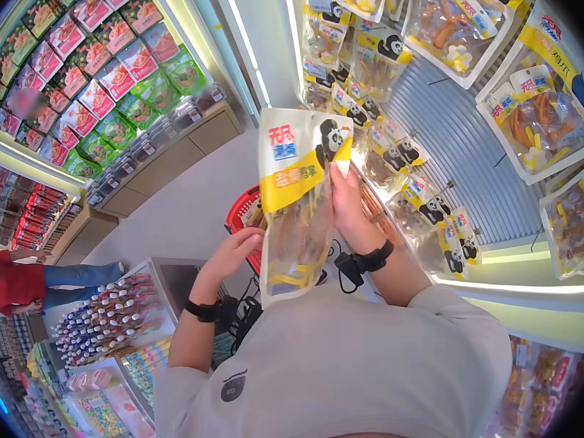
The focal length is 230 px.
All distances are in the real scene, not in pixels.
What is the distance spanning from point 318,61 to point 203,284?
0.87m

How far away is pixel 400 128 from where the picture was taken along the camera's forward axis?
0.71 meters

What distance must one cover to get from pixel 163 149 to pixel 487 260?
1.88 metres

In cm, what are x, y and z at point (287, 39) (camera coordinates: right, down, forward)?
(-0.6, -77.8, 74.7)

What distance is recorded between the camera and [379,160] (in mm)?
799

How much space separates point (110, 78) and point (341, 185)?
140.0cm

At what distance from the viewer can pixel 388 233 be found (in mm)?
935

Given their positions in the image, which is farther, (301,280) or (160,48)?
(160,48)

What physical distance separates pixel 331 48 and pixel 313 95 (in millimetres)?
333

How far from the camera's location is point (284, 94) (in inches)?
46.15

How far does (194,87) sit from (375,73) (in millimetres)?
1181

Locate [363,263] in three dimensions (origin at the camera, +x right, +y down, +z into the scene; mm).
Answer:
(131, 81, 392)

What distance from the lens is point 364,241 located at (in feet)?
1.23

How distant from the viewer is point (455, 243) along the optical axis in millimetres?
610

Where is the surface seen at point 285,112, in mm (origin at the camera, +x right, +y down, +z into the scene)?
(-7, -125, 245)

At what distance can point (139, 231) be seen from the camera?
1.88 meters

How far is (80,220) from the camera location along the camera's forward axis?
140.0cm

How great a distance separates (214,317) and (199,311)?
38mm

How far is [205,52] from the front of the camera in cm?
121.6
